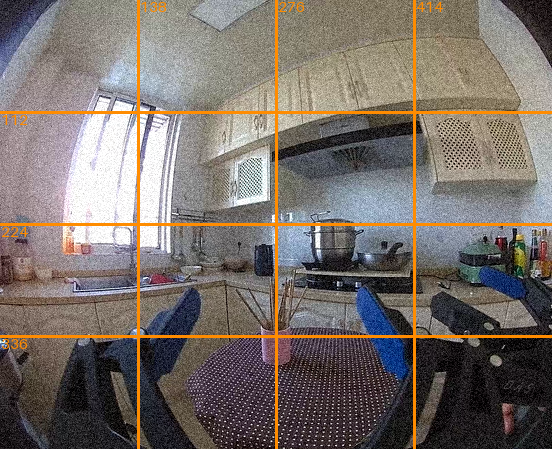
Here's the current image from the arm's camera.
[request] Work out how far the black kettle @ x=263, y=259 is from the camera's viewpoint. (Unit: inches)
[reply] 60.4 inches.
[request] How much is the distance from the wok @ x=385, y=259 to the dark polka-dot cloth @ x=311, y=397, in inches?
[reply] 31.0 inches.
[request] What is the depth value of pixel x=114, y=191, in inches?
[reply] 51.2 inches.
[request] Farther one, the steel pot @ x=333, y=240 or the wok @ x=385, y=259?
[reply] The steel pot.
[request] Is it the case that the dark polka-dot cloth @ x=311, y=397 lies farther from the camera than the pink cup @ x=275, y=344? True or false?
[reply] False.
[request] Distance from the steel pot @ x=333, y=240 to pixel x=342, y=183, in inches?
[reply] 22.6 inches.
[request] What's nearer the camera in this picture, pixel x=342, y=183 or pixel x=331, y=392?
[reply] Pixel x=331, y=392.
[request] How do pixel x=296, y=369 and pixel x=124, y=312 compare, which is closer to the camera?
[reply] Pixel x=296, y=369.
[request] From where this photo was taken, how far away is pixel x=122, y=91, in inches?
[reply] 48.0 inches.
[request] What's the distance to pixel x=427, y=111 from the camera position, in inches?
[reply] 34.0 inches.
